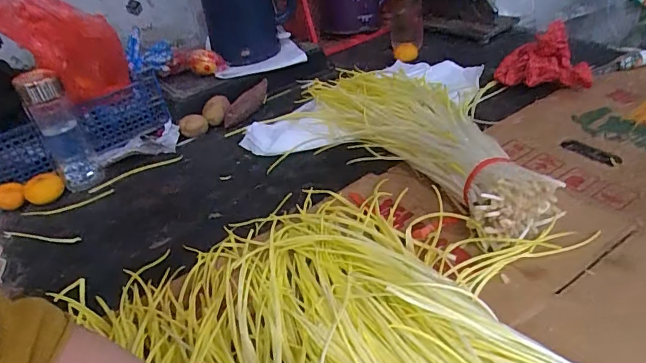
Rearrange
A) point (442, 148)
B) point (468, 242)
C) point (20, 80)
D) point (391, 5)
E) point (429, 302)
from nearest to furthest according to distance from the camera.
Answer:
point (429, 302)
point (468, 242)
point (442, 148)
point (20, 80)
point (391, 5)

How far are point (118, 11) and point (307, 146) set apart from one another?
673 mm

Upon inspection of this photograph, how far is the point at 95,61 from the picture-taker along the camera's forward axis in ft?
2.53

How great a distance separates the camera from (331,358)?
0.41 metres

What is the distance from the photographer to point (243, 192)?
2.351 feet

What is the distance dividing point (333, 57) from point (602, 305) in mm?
830

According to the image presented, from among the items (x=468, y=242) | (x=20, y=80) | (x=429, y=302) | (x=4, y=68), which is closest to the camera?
(x=429, y=302)

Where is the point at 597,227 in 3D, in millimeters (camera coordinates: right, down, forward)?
(309, 52, 504)

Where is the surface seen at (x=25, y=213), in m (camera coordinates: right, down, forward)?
(-0.480, 0.052, 0.724)

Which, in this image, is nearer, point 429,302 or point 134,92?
point 429,302

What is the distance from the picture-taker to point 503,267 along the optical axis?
1.611 feet

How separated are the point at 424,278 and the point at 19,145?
2.268 ft

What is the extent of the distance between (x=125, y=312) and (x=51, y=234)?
0.25 meters

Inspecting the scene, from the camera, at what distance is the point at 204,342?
0.44m

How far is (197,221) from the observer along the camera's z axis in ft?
2.17

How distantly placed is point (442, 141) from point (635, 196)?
244mm

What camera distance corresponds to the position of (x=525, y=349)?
1.237 feet

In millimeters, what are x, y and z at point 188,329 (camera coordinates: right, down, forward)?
(-137, 150, 456)

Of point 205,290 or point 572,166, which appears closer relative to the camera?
point 205,290

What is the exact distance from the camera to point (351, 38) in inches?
47.30

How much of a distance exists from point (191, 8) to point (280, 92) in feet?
1.27

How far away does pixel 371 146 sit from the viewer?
0.68m

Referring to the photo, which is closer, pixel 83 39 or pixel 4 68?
pixel 83 39
